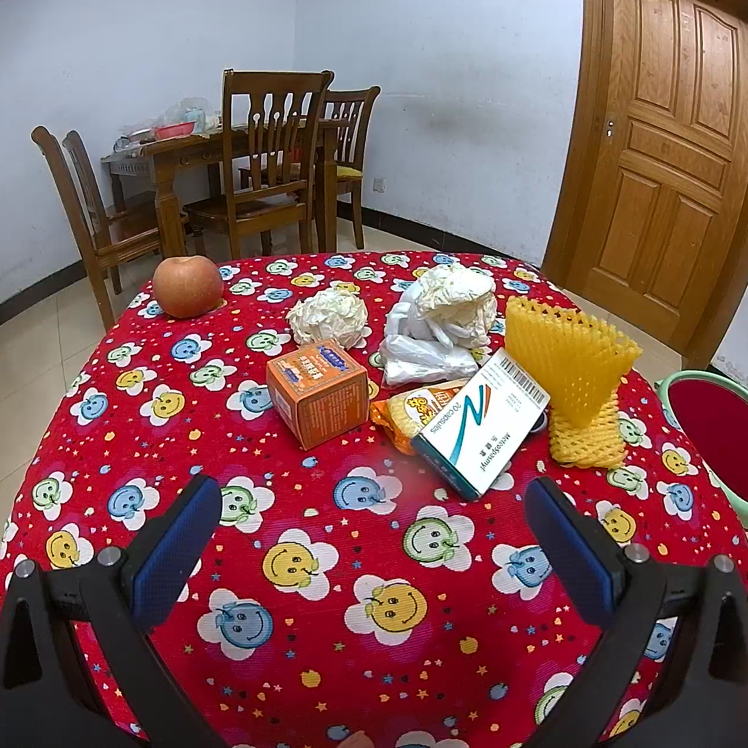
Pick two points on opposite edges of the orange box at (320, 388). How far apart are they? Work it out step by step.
True size ≈ 5.9 cm
Opposite edges: (301, 347), (341, 432)
Size in the image = √((341 - 301)² + (432 - 347)²) = 94 px
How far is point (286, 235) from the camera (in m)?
2.04
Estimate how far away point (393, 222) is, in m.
2.11
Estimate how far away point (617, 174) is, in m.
1.24
